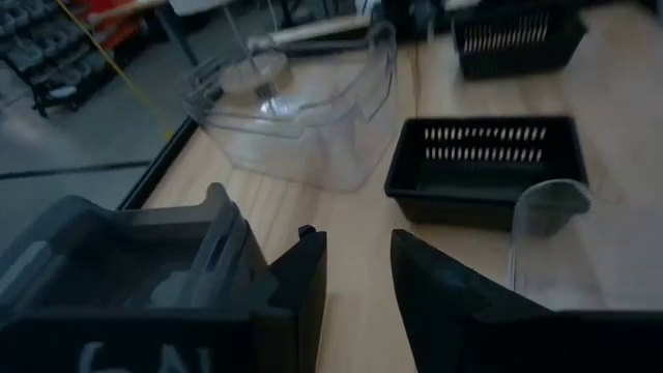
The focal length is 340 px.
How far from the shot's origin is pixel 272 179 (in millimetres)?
454

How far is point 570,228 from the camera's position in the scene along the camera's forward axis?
11.82 inches

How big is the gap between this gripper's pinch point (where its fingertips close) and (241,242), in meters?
0.184

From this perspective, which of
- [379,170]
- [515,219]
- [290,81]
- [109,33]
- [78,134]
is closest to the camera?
[515,219]

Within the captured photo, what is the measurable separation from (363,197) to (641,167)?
0.278m

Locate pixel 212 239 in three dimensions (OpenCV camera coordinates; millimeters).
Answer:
(-92, 38, 254)

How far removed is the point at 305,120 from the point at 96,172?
247.8 centimetres

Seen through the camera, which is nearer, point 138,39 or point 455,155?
point 455,155

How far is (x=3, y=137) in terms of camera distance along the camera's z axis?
2980mm

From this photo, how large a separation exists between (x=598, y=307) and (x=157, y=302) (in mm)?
390

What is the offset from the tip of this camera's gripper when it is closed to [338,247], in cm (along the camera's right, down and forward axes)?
(-0.6, 4.1, 24.1)

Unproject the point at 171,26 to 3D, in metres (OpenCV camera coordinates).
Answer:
(-1.218, -1.220, 2.489)

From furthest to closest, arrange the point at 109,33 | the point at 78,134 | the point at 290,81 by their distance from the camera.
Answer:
the point at 109,33
the point at 78,134
the point at 290,81

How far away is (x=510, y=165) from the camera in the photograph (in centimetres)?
36.6

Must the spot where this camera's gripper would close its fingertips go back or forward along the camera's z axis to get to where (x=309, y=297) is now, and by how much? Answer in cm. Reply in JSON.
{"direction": "back", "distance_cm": 4.1}

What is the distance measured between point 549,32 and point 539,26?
19 millimetres

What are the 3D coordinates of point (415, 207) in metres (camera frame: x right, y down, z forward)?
(0.078, 0.017, 0.319)

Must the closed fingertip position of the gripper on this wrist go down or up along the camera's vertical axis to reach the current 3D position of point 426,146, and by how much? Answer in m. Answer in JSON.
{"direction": "up", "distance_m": 0.069}

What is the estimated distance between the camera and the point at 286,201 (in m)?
0.417

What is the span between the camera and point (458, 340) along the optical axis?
0.063 metres

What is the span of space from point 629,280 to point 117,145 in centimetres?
283.9

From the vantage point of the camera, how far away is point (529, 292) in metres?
0.271

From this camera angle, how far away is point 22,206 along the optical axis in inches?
85.02

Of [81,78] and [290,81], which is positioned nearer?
[290,81]

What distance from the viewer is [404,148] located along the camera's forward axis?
35.5 cm

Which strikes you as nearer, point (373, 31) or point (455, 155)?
point (455, 155)

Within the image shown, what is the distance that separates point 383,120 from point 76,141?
312.3 cm
